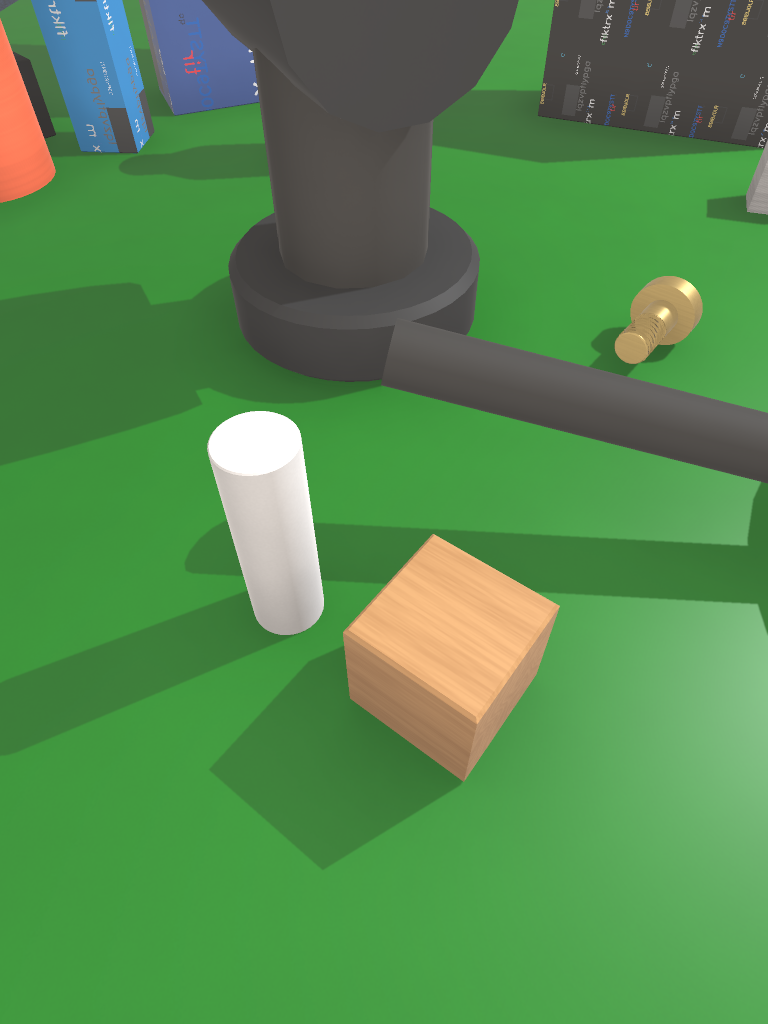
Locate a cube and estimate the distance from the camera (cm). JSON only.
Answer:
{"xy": [447, 652], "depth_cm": 17.5}

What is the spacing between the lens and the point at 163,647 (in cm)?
22.4

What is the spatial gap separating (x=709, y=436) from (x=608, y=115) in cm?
39.7

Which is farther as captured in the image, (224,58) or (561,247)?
(224,58)

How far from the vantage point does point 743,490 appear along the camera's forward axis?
267mm

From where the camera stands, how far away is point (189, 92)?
1.698 feet

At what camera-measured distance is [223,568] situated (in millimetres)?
245

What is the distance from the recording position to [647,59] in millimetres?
465

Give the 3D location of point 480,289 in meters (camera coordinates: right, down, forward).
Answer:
(0.052, -0.119, 0.362)

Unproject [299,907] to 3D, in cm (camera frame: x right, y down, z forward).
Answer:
(-2.2, 10.2, 17.5)

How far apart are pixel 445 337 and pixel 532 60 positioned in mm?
533

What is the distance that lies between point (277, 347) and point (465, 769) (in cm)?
20.1

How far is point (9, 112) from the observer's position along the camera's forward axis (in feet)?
1.346

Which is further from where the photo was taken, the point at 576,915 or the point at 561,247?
the point at 561,247

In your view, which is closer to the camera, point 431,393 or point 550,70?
point 431,393

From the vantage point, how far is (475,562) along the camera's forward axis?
0.193 metres

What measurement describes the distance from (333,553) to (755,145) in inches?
17.76

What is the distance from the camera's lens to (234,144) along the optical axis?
0.489 m
